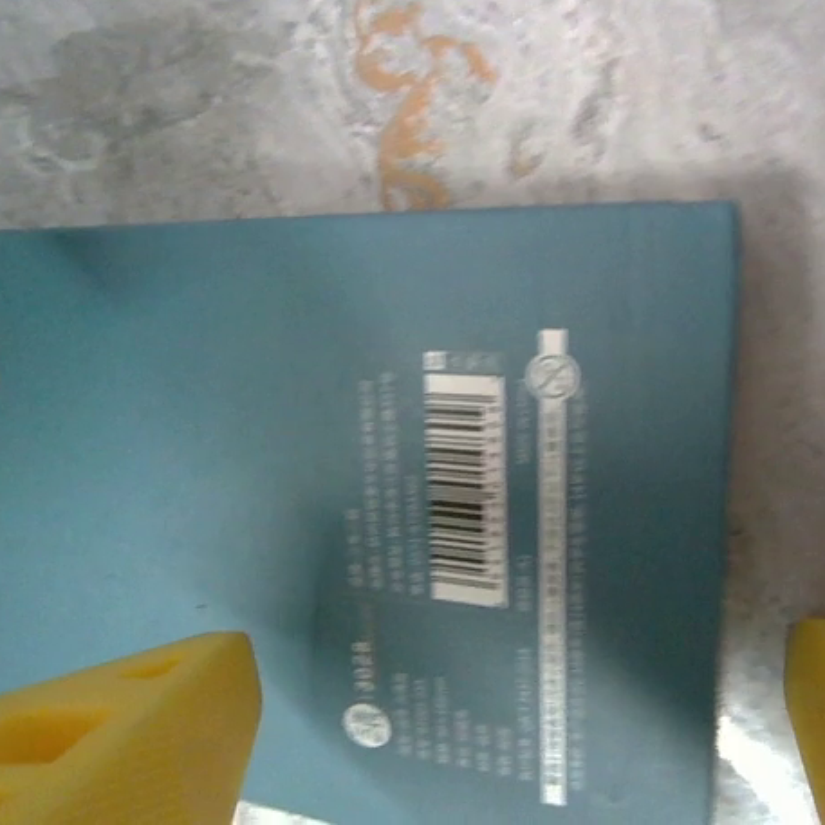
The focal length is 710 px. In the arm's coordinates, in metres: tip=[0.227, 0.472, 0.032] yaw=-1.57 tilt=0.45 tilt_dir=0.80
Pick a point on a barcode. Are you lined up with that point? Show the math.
Barcode: at (468, 482)
Where the gripper would land: (521, 659)
Error right in the picture ≈ -0.005 m
Error up in the picture ≈ 0.025 m
Picture right, in the arm's axes = (cos(yaw), sin(yaw)) = (cos(-1.57), sin(-1.57)) = (0.001, -1.000)
Picture up, in the arm's axes = (-sin(yaw), cos(yaw)) = (1.000, 0.001)
Move = error right · picture right + error up · picture up = -0.005 · (0.001, -1.000) + 0.025 · (1.000, 0.001) = (0.025, 0.005) m
Goal = tip + move = (0.227, 0.472) + (0.025, 0.005) = (0.252, 0.477) m
Distance to move = √(0.025² + 0.005²) = 0.025 m
Lined up (within 0.02 m)? 0.025 ≥ 0.02, so no
